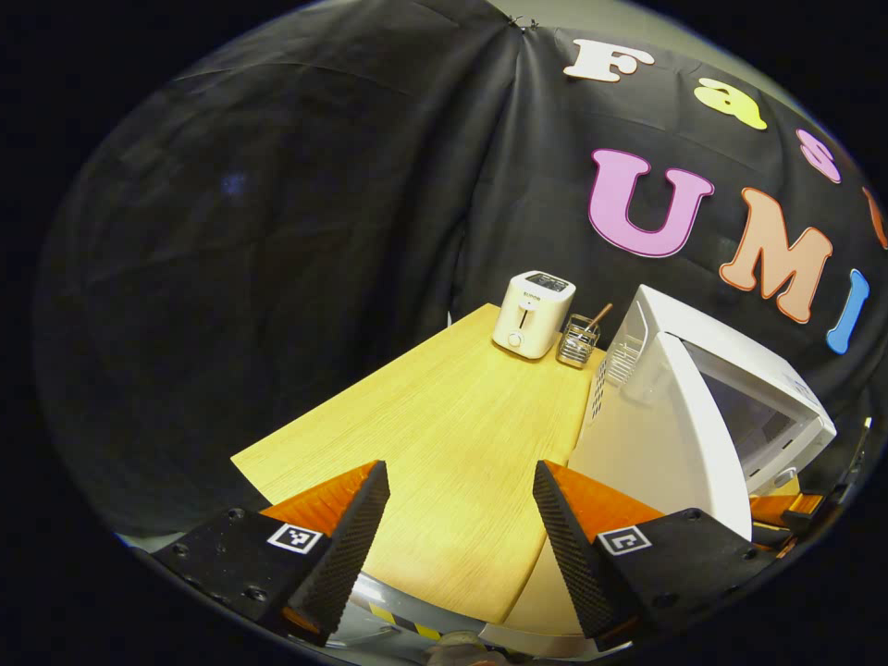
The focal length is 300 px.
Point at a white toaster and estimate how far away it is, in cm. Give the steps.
Position in the image: (531, 314)
Endpoints: (502, 303), (560, 325)
Size in pixels = sqrt((560 - 502)^2 + (325 - 303)^2) = 62 px
Physical size ≈ 13.1 cm
Depth = focal length * physical size / size in pixels = 300 * 13.1 / 62 = 63.4 cm
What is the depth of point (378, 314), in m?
0.747
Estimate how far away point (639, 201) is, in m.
0.585
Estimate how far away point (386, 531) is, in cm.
24.0
